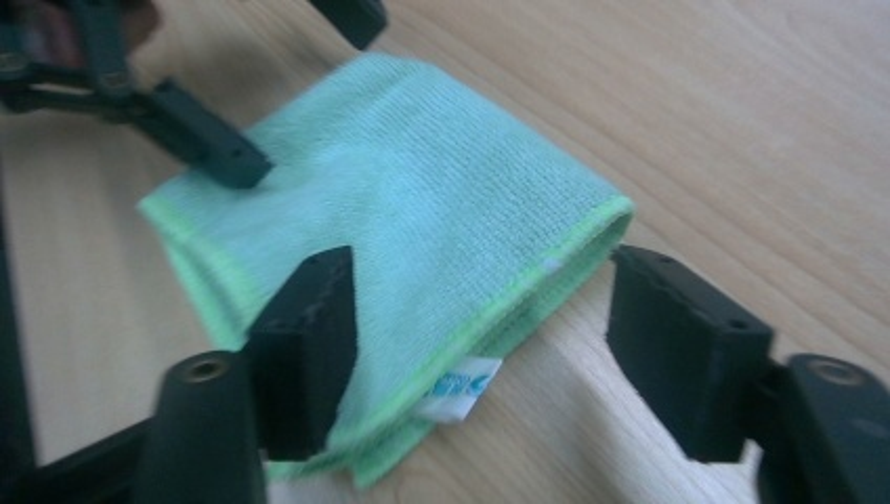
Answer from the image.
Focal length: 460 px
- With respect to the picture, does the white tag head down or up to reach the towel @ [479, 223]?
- up
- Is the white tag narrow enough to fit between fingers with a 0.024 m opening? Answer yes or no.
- yes
